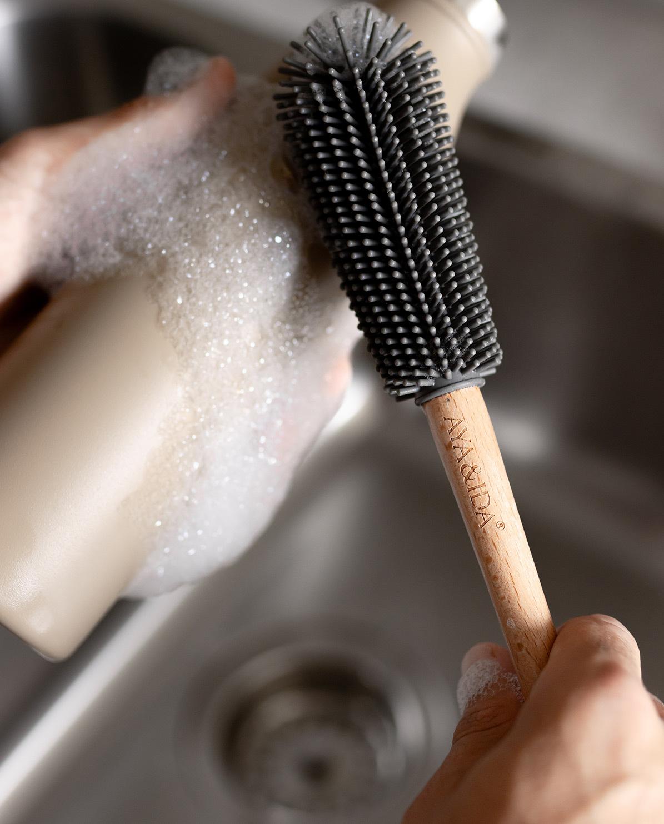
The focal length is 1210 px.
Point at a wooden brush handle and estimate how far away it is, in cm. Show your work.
Position in the image: (493, 525)
Endpoints: (453, 391), (530, 690)
Size in pixels = √((530 - 453)² + (690 - 391)²) = 309 px
Physical size ≈ 9.9 cm
Distance = focal length · physical size / size in pixels = 1210 · 9.9 / 309 = 38.8 cm
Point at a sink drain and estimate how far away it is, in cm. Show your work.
Position in the image: (315, 740)
Endpoints: (221, 742), (398, 740)
Size in pixels = √((398 - 221)² + (742 - 740)²) = 177 px
Physical size ≈ 7.9 cm
Distance = focal length · physical size / size in pixels = 1210 · 7.9 / 177 = 54.0 cm
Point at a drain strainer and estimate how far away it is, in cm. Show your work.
Position in the image: (307, 736)
Endpoints: (185, 733), (428, 740)
Size in pixels = √((428 - 185)² + (740 - 733)²) = 243 px
Physical size ≈ 10.9 cm
Distance = focal length · physical size / size in pixels = 1210 · 10.9 / 243 = 54.3 cm
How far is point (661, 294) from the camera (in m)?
0.530
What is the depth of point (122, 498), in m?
0.407
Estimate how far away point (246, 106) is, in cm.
45.4
